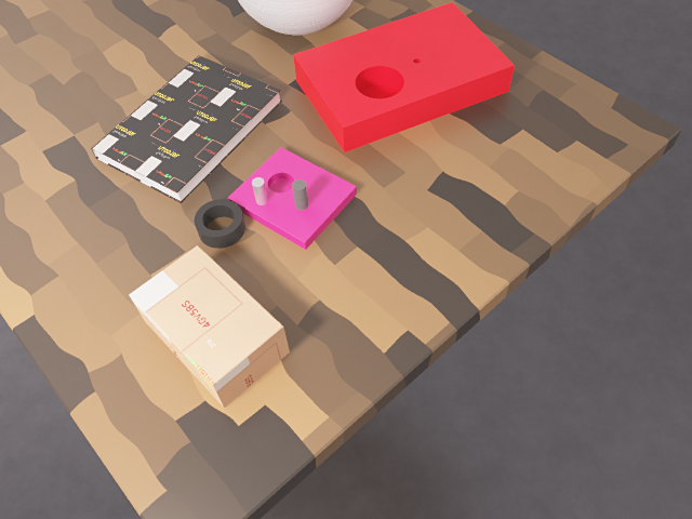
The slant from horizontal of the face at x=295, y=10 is 84°.
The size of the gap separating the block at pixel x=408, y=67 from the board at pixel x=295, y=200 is 41 mm.
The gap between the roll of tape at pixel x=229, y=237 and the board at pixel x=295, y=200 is 4 mm.
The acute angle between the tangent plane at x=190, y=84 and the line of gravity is 90°.
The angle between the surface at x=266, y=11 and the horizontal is 80°.
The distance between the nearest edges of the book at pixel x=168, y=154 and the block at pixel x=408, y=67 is 29 mm.
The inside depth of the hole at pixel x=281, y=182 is 9 mm.
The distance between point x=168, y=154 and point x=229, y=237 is 135 mm.
